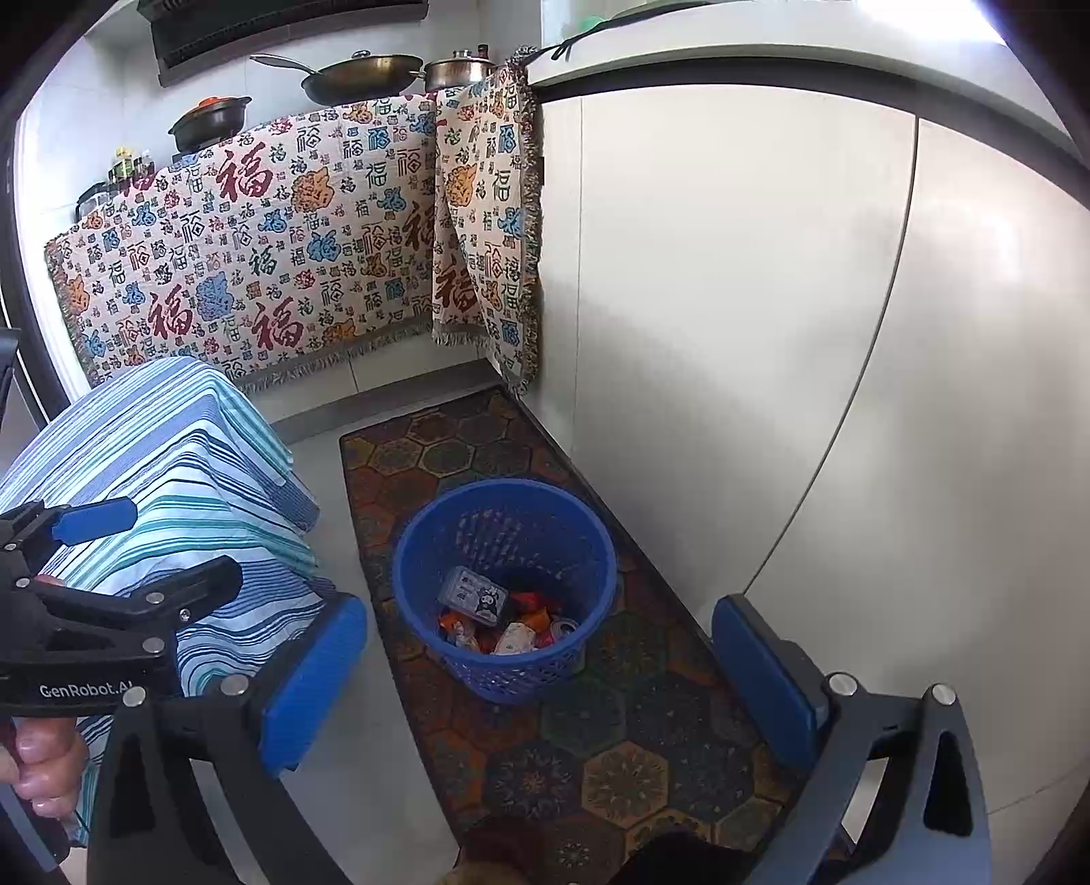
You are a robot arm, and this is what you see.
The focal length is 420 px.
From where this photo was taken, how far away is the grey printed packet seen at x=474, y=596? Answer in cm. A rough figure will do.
That's 55 cm.
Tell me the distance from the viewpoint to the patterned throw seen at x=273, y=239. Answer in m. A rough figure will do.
Around 0.61 m.
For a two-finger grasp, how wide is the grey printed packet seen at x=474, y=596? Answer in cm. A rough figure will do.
Somewhere near 6 cm.
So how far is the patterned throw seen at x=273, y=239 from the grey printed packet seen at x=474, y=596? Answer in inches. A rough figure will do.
It's about 30 in.
